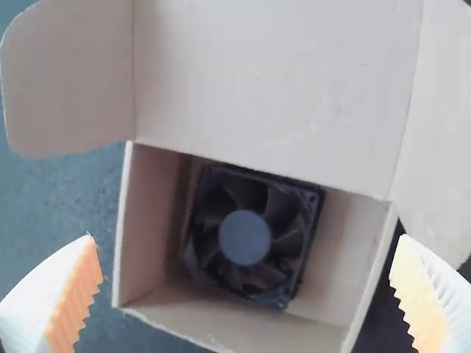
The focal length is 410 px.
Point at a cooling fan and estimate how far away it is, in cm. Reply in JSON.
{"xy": [246, 239], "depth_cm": 29.9}
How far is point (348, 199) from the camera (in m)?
0.298
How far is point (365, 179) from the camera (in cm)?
20.3
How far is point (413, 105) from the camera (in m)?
0.180
